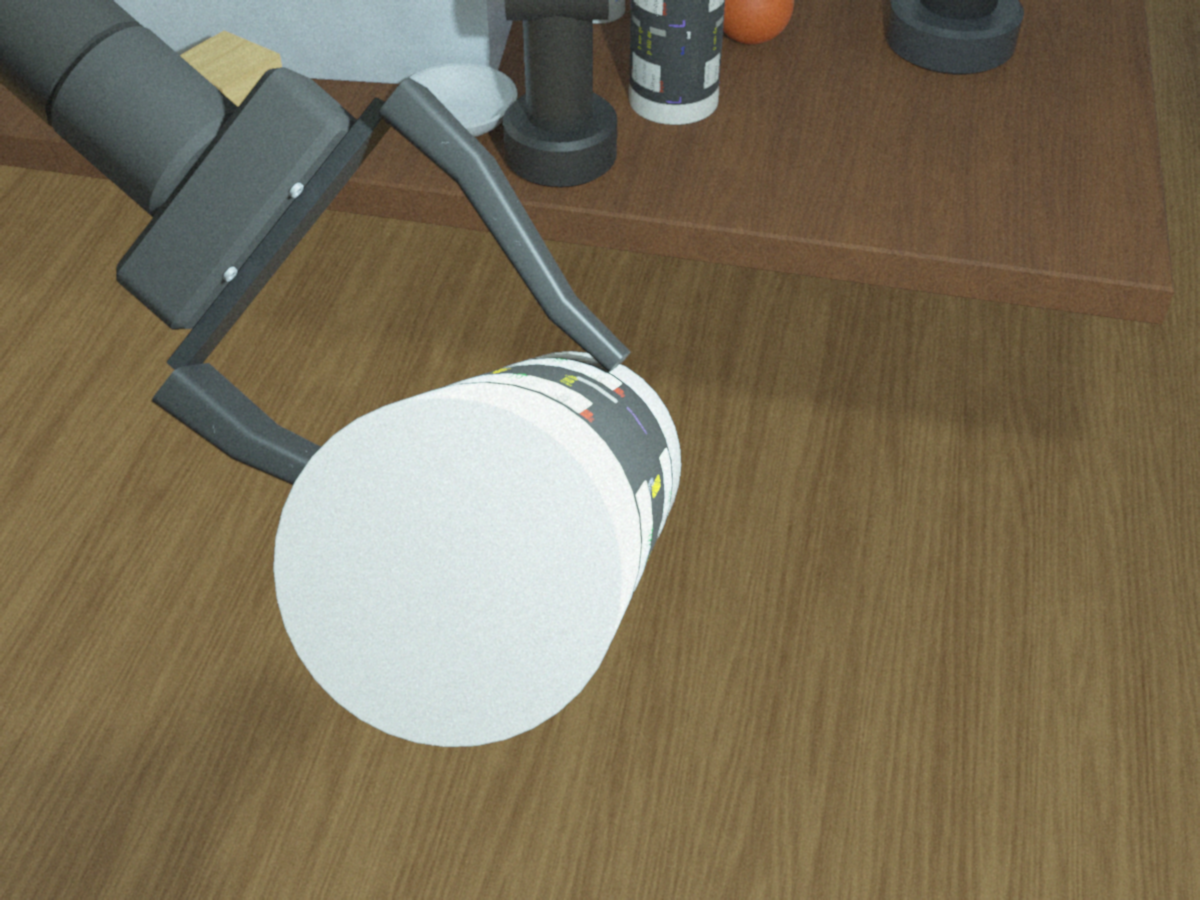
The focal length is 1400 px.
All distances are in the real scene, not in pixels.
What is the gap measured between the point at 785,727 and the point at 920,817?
0.179m

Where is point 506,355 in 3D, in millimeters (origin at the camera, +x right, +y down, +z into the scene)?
(-137, -139, 2054)

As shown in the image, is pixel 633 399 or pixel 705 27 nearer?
pixel 633 399

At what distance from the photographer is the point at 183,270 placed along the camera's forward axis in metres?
0.436

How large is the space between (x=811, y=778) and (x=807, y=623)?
0.709ft

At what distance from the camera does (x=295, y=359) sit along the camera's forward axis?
204.7 cm

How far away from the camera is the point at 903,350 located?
81.22 inches

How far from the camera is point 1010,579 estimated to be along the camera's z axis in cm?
176.6

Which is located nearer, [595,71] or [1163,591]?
[595,71]

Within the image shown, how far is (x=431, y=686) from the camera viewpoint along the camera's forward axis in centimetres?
30.2

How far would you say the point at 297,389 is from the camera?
200.3 centimetres

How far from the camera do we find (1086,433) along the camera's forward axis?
194.5 centimetres

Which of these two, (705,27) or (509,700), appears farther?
(705,27)

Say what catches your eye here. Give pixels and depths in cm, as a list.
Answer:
- bottle [476, 546]: 29.7 cm

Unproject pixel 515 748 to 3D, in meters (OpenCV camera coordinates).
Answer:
(-0.096, 0.341, 1.594)

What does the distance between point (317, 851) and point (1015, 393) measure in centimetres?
114.7

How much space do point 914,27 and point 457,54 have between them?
329 millimetres

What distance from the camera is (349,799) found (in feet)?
5.082
